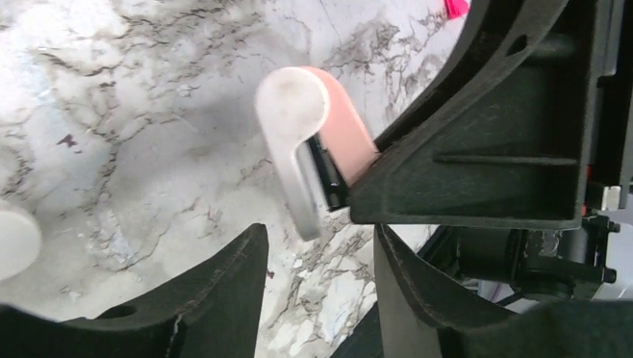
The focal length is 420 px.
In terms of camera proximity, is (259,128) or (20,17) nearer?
(20,17)

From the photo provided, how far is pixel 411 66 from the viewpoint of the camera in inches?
15.53

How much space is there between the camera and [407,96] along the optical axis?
1.283 feet

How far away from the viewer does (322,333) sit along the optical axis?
30.7 centimetres

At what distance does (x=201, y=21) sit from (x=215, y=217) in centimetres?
10.8

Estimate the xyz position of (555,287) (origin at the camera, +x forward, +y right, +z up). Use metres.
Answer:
(0.367, 0.219, -0.099)

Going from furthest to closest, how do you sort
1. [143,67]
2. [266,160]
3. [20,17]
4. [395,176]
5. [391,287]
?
[266,160] → [143,67] → [20,17] → [395,176] → [391,287]

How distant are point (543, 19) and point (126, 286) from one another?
0.676 feet

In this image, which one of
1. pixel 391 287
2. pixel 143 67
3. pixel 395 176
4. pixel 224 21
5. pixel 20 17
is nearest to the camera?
pixel 391 287

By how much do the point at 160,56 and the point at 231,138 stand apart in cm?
5.8

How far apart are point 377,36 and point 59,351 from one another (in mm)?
348

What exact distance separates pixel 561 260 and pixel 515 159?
281mm

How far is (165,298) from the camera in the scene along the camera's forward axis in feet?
0.27

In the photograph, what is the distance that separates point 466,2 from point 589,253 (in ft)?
0.96

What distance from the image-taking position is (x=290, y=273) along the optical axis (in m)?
0.28

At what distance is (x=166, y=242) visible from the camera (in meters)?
0.22

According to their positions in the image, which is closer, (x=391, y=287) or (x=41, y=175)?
(x=391, y=287)

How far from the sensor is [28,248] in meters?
0.14

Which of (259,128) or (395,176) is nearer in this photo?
(395,176)

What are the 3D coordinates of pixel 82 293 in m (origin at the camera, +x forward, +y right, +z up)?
(0.188, -0.103, -0.050)

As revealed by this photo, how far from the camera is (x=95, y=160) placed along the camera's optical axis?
0.626ft

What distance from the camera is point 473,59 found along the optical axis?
0.571ft

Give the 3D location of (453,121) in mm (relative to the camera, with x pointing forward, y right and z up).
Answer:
(143, 48, 20)
